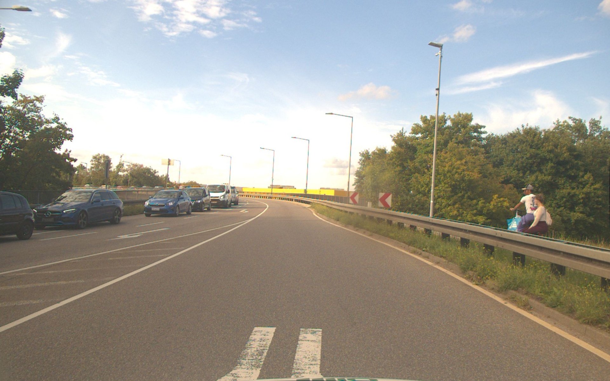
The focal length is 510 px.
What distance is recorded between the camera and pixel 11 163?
26.5 metres

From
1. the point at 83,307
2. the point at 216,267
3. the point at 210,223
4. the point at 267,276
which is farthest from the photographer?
the point at 210,223

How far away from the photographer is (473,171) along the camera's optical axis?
3617cm

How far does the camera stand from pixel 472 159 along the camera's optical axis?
4151 cm

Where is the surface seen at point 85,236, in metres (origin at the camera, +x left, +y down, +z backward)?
(7.12, 1.49, -16.27)

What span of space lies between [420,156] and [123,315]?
39.7 meters

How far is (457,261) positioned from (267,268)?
12.0ft

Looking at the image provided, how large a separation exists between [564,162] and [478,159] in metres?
7.13

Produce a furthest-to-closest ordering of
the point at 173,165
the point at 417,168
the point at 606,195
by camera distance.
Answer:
the point at 606,195 → the point at 417,168 → the point at 173,165

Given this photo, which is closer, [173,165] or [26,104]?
[26,104]

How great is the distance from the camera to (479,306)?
700cm

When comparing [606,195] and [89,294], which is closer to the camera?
[89,294]

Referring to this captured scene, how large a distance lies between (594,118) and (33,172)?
159 ft

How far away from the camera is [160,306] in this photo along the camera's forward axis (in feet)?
21.9

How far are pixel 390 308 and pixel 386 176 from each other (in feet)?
92.3

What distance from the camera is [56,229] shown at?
1887cm

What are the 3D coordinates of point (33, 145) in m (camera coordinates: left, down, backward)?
(15.04, -2.17, -27.87)

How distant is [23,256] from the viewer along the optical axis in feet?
37.4

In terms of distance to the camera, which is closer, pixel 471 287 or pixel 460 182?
pixel 471 287

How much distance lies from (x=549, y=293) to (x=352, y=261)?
4700 mm

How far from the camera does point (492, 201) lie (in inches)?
1301

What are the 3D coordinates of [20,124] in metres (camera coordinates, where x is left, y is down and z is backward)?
(14.94, -3.07, -26.46)

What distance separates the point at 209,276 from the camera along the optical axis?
8973mm
